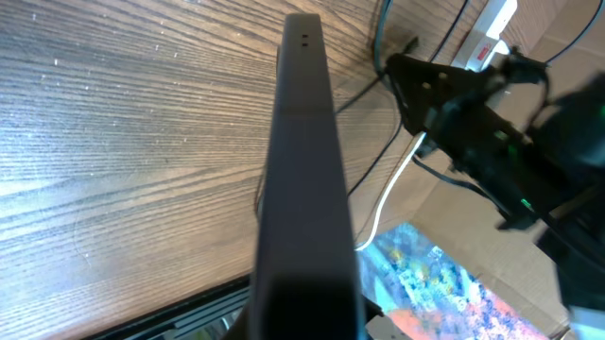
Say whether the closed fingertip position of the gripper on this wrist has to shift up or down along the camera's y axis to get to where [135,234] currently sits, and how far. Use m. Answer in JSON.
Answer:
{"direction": "down", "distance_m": 0.024}

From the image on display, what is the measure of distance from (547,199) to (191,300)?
395 mm

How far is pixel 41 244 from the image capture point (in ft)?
0.726

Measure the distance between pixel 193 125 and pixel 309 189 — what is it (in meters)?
0.208

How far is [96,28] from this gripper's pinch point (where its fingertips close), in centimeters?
17.5

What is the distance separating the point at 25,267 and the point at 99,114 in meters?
0.134

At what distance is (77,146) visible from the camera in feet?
0.649

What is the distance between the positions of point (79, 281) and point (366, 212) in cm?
50.2

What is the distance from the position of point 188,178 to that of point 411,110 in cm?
22.4

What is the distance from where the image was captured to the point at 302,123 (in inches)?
3.03

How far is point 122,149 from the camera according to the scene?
0.219m

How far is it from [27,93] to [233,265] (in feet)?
1.015

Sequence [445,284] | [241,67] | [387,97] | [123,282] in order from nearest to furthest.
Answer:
[241,67]
[123,282]
[387,97]
[445,284]

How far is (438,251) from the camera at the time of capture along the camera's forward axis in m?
0.940

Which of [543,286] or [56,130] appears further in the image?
[543,286]

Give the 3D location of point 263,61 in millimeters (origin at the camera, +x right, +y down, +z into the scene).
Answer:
(-33, -90, 252)

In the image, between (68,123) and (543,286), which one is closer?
(68,123)

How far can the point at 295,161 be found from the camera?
0.219ft

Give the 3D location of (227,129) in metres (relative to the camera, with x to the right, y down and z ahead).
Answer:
(-0.067, -0.036, 0.270)

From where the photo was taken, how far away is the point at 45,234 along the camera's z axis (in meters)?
0.220

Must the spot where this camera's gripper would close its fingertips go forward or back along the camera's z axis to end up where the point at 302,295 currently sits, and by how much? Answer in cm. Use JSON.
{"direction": "back", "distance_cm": 4.8}

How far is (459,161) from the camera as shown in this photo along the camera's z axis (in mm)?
286

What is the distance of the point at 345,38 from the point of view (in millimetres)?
297

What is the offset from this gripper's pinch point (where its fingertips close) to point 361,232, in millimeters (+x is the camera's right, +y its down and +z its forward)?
(135, 109, 610)

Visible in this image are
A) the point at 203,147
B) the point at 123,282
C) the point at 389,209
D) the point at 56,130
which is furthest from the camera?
the point at 389,209

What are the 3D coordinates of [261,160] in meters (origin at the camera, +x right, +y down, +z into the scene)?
(-0.044, -0.011, 0.324)

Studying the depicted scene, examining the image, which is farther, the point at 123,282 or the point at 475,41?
the point at 475,41
